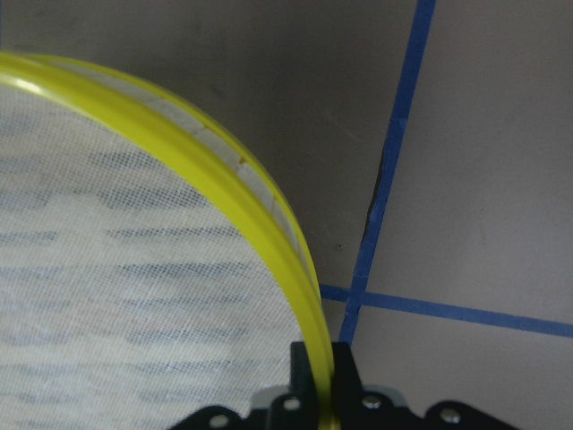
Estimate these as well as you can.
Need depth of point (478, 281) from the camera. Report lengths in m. It's roughly 0.276m from the lens.
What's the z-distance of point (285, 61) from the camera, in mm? Its depth is about 237mm.
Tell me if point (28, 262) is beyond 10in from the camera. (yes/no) No
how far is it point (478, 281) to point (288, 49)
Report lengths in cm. roughly 19.2cm
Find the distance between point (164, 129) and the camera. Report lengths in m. 0.109m.
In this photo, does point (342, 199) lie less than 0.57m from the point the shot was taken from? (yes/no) Yes
